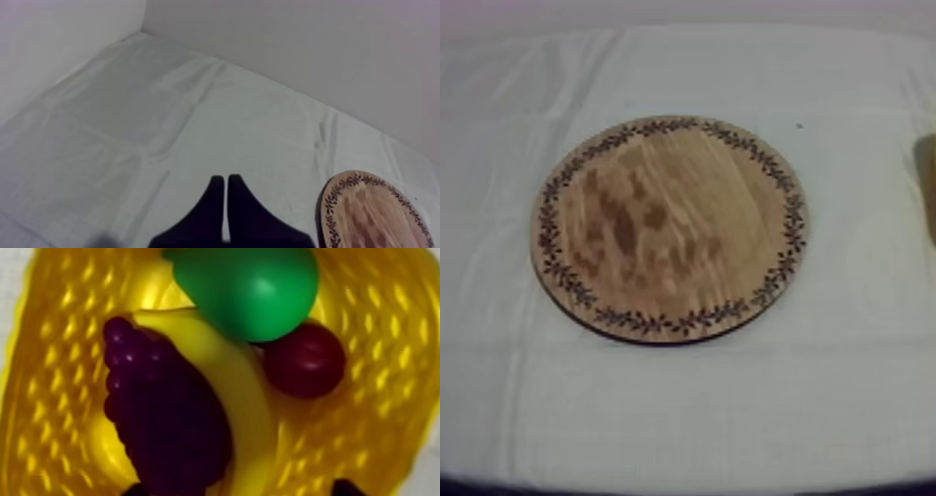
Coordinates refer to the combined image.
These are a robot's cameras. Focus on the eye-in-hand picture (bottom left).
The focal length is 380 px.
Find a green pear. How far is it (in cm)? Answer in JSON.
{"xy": [254, 281], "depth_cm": 16.6}
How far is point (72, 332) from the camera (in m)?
0.159
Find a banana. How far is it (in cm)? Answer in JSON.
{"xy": [229, 401], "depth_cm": 20.4}
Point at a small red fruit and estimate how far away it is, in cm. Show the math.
Location: (306, 359)
Edge pixels: (269, 381), (341, 345)
Span in pixels = sqrt((341 - 269)**2 + (381 - 345)**2) = 80 px
Physical span ~ 4.5 cm
Distance = focal length * physical span / span in pixels = 380 * 4.5 / 80 = 21.4 cm
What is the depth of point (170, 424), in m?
0.193
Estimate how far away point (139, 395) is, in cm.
18.9
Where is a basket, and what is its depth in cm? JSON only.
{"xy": [386, 421], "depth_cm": 18.5}
